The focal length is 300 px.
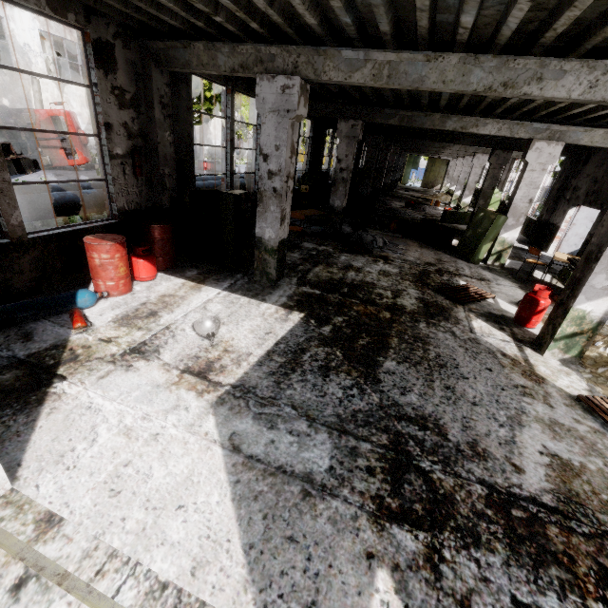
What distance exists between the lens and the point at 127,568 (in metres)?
2.22

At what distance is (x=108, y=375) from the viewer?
388 cm

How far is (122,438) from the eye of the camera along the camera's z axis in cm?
313

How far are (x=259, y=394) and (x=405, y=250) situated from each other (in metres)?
8.97

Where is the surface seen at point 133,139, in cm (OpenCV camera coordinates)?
(-355, -343, 632)

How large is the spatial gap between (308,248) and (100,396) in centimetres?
741

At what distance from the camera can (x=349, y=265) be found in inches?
349

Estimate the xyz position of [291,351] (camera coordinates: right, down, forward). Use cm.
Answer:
(-20, 75, 482)

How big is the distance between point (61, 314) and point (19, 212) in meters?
1.73

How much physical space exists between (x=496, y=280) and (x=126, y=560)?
10404 millimetres

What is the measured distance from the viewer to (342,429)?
357cm

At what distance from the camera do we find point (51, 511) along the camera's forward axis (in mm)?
2479

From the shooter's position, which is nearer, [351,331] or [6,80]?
[351,331]

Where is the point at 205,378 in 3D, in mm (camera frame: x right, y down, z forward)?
(-1308, 992, 4043)

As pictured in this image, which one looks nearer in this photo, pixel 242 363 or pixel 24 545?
pixel 24 545

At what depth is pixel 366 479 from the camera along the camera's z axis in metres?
3.06

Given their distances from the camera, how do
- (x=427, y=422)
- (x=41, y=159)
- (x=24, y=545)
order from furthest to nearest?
(x=41, y=159) > (x=427, y=422) > (x=24, y=545)

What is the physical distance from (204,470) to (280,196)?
16.3ft

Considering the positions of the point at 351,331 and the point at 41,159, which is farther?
the point at 41,159

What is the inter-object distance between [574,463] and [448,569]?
2288 millimetres

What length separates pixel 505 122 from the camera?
9047 millimetres

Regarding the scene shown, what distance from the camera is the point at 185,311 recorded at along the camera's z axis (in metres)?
5.50

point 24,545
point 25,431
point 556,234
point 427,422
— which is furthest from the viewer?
point 556,234
